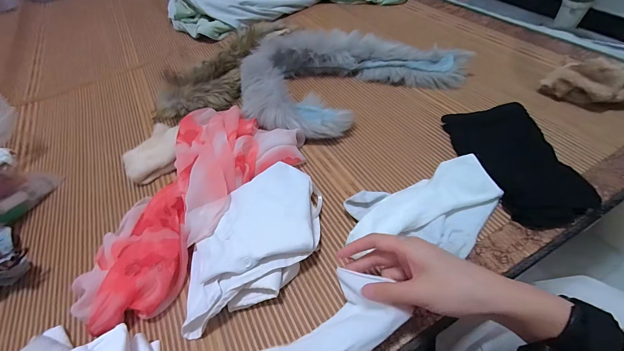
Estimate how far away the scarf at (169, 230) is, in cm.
44.7
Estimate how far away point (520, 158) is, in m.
0.431
